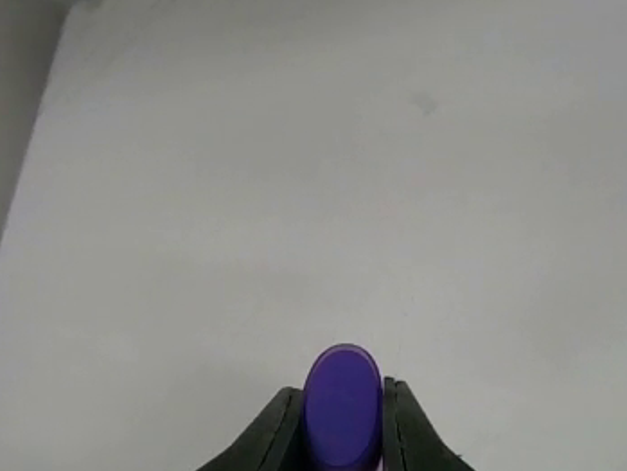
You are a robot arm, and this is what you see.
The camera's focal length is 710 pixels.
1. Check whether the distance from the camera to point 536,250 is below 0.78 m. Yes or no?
yes
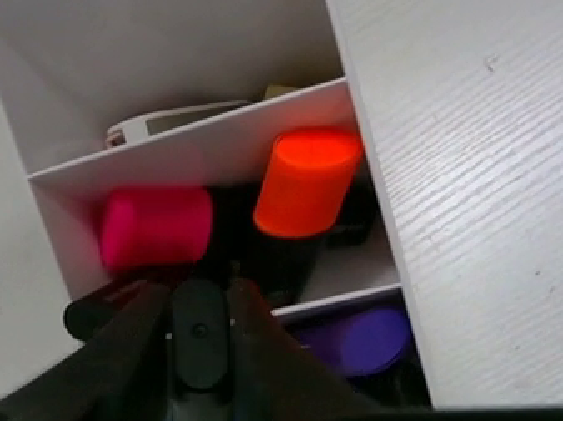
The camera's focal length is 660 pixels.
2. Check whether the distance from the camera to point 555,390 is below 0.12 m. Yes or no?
no
